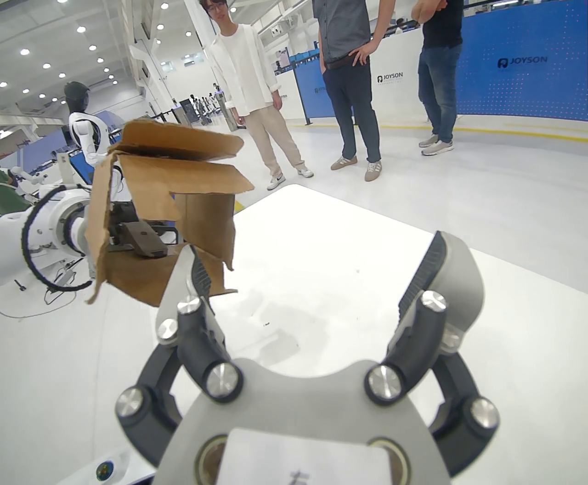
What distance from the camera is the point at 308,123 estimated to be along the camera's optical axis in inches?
189.09

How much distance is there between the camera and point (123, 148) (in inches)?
5.32

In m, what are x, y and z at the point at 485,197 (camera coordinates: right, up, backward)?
(1.301, 0.220, -1.495)

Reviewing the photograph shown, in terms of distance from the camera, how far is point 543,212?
124.4 centimetres

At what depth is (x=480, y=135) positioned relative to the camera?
2261 millimetres

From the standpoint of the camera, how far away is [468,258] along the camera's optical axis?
0.262ft

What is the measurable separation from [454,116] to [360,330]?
2336 millimetres

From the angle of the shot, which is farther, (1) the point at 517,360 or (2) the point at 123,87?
(2) the point at 123,87

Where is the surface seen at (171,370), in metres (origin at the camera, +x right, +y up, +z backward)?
(-0.046, -0.051, -0.075)

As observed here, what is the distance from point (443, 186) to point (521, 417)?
1850 mm

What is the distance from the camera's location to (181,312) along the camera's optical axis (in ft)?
0.260

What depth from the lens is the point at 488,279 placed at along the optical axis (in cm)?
36.7

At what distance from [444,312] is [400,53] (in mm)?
3532

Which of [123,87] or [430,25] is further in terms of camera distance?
[123,87]

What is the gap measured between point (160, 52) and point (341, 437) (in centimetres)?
757.3

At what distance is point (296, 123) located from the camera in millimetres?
5233

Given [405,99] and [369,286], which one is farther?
[405,99]
